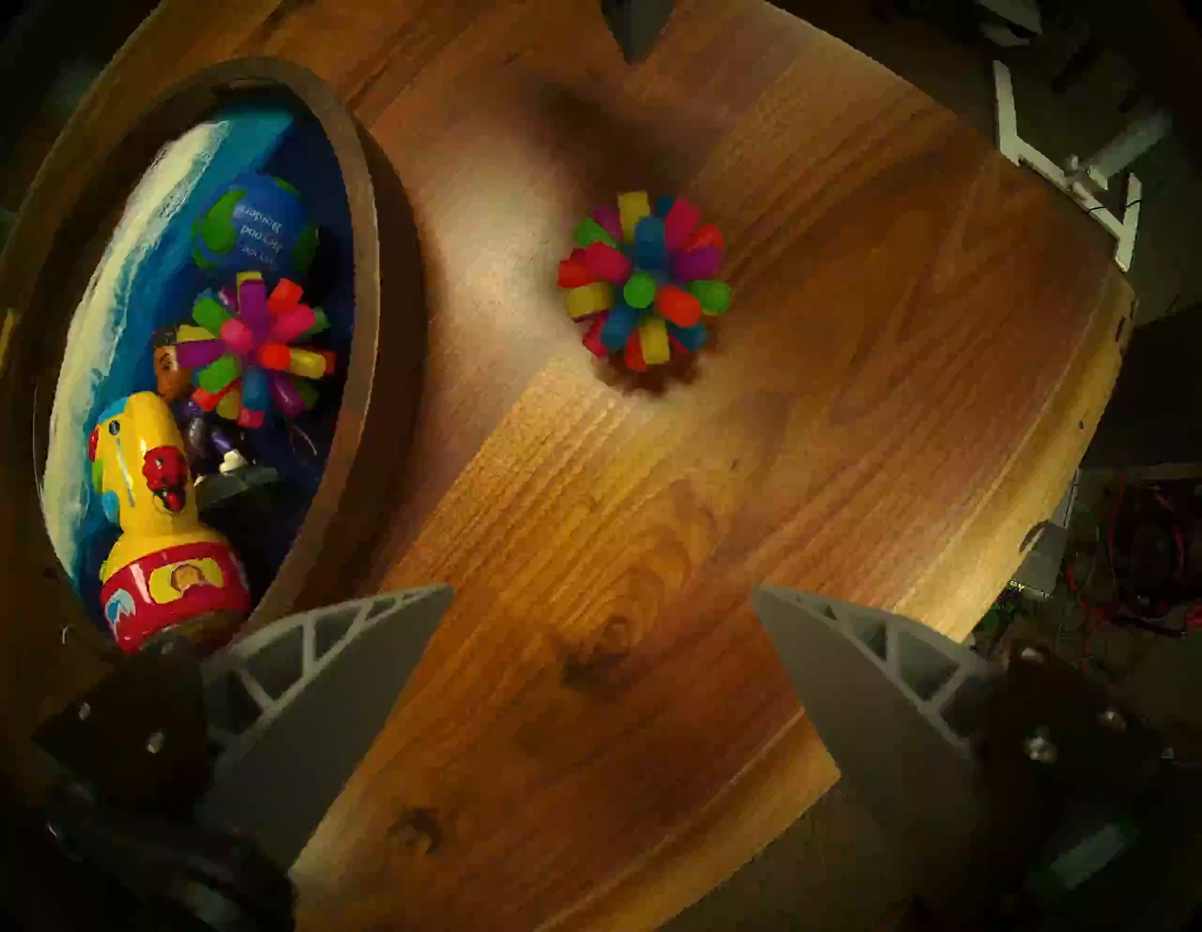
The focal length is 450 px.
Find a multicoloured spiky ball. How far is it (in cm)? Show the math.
Pixel: (640, 270)
Edges: (566, 305), (722, 251)
Size in the image = √((722 − 566)² + (305 − 251)²) = 165 px
Actual size ≈ 6.4 cm
Depth = focal length × actual size ÷ size in the image = 450 × 6.4 ÷ 165 = 17.5 cm
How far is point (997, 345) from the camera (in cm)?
21.0
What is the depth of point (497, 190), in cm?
24.1
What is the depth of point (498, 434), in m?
0.239
